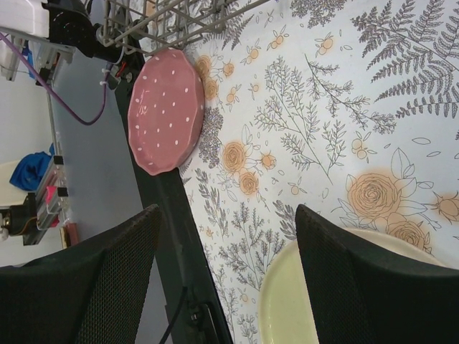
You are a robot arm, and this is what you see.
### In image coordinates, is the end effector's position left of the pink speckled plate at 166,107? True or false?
false

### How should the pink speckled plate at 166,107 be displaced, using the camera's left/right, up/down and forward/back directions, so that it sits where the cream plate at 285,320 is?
right: 15.9 cm, then down: 26.1 cm, then back: 15.7 cm

